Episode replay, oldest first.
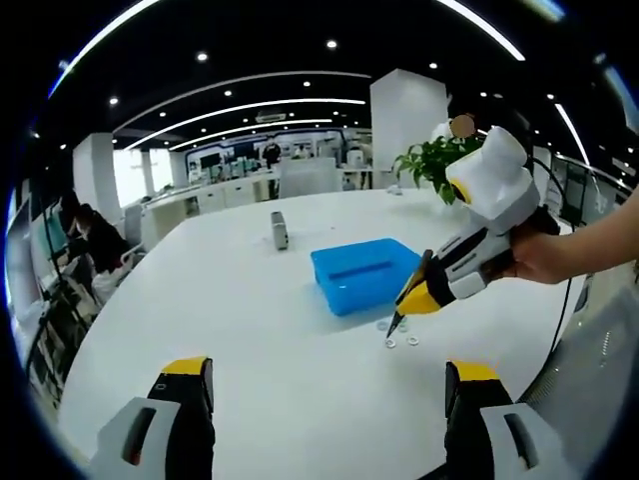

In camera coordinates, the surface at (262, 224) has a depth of 69.9 cm.
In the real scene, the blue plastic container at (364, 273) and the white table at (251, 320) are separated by 21.8 cm, point to point.
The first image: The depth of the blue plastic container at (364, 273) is 39.0 cm.
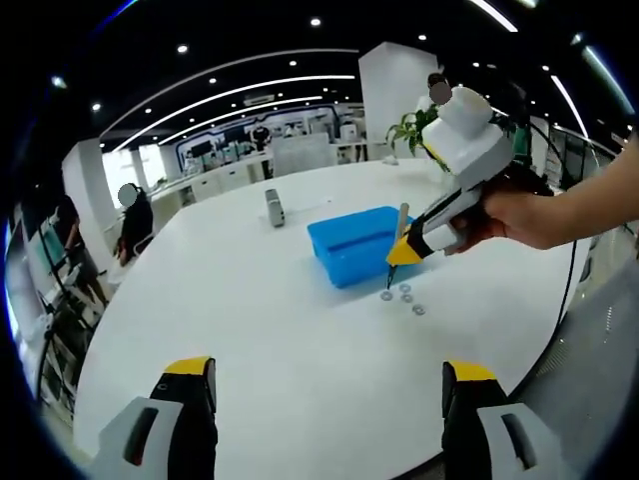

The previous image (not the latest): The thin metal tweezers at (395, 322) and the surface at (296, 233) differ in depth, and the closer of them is the thin metal tweezers at (395, 322).
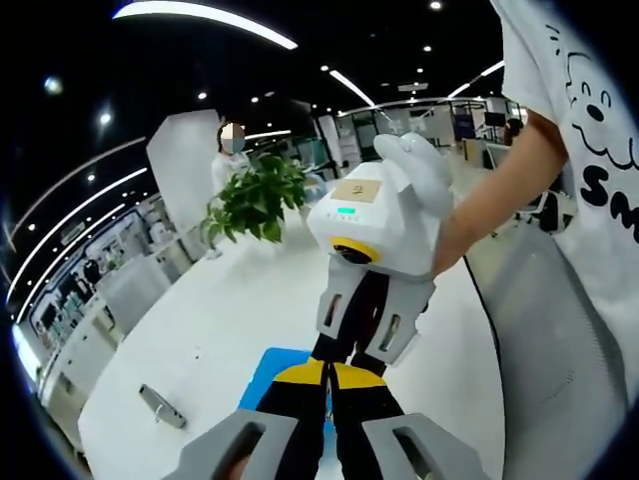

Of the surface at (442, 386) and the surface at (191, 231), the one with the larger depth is the surface at (191, 231).
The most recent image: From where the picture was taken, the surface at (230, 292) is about 59.5 cm away.
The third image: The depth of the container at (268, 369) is 28.8 cm.
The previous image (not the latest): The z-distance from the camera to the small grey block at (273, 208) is 45.5 cm.
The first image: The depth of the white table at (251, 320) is 29.3 cm.
